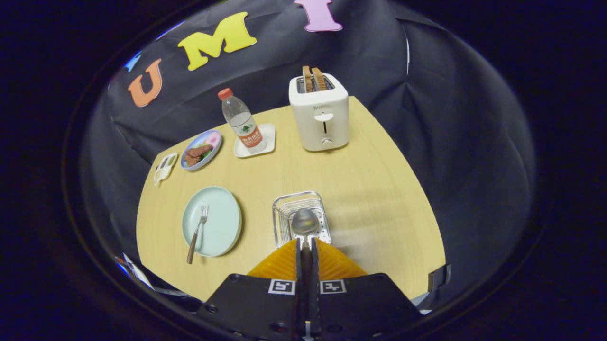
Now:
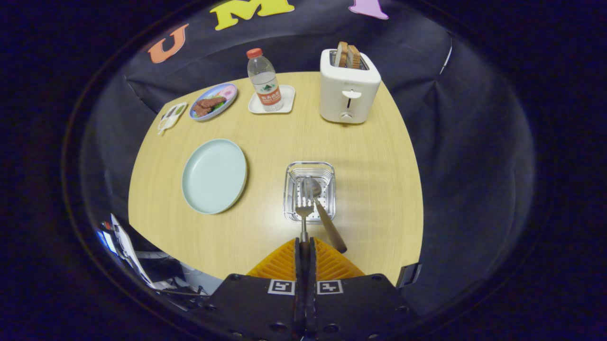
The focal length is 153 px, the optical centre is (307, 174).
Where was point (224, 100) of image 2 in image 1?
[210, 148]
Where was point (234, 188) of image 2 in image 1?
[231, 232]
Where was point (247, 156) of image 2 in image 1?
[239, 199]
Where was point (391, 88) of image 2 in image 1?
[368, 103]
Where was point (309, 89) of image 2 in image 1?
[289, 123]
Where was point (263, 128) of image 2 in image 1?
[250, 169]
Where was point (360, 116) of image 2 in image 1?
[341, 139]
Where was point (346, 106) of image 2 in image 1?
[324, 131]
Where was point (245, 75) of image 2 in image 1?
[224, 118]
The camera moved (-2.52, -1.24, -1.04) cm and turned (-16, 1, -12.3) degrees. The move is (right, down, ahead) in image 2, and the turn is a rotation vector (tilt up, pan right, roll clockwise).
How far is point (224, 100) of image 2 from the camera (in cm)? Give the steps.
In image 1: (210, 148)
Lens distortion: too large to triangulate
Estimated depth ≈ 41.3 cm
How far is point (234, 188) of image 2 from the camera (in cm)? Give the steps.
In image 1: (231, 232)
Lens distortion: too large to triangulate
Estimated depth ≈ 32.2 cm
